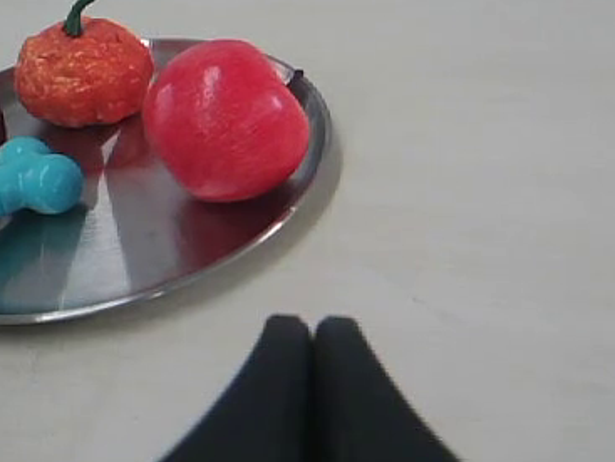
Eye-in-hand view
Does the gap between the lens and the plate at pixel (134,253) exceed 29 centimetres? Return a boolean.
true
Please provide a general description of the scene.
A round, shiny metal dish rests on a pale surface and holds several brightly coloured objects, including a red fruit-like item, an orange pumpkin-like item and a turquoise item with rounded ends. The dark tips of a gripper extend into view from the bottom edge, and the right side of the surface is empty.
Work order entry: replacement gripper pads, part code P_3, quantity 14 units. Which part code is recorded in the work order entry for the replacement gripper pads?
The recorded part code is P_3.
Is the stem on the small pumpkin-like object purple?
No, the stem is green.
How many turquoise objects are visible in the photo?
There is one turquoise object visible.
